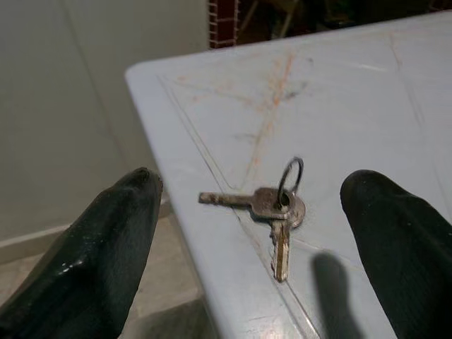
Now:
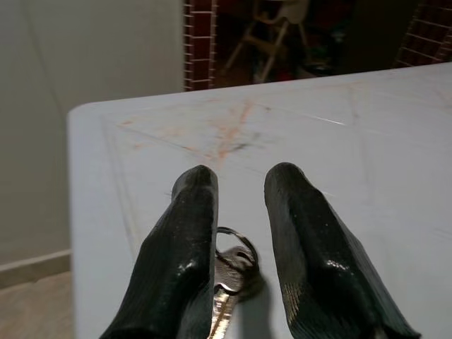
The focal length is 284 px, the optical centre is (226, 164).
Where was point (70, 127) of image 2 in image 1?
[130, 85]
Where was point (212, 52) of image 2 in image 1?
[236, 11]
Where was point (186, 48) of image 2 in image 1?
[211, 8]
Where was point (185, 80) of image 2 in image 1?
[209, 41]
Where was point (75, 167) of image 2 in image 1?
[147, 119]
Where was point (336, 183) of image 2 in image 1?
[386, 123]
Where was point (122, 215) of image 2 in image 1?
[200, 155]
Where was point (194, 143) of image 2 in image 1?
[247, 93]
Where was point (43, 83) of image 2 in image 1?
[74, 53]
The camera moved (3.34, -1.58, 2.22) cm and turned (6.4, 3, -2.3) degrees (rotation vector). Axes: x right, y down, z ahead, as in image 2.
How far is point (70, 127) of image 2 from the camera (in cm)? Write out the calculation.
Same point in image 1: (130, 85)
Lens distortion: small
Without the rotation = (130, 85) rotated by (-6.4, -3, 2.3) degrees = (118, 113)
Shift in x = 118 - 70 = 48 px
Pixels from centre = 118 - 226 = -108 px
Depth = (focal length * move right - pixels from centre * move ahead) / shift = (284 * 3.34 - (-108) * 2.22) / 48 = (948.56 - (-239.76)) / 48 = 1188.32 / 48 = 24.8 cm
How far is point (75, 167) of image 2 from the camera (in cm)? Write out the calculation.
Same point in image 1: (147, 119)
Lens distortion: small
Without the rotation = (147, 119) rotated by (-6.4, -3, 2.3) degrees = (133, 147)
Shift in x = 133 - 75 = 58 px
Pixels from centre = 133 - 226 = -93 px
Depth = (focal length * move right - pixels from centre * move ahead) / shift = (284 * 3.34 - (-93) * 2.22) / 58 = (948.56 - (-206.46)) / 58 = 1155.02 / 58 = 19.9 cm
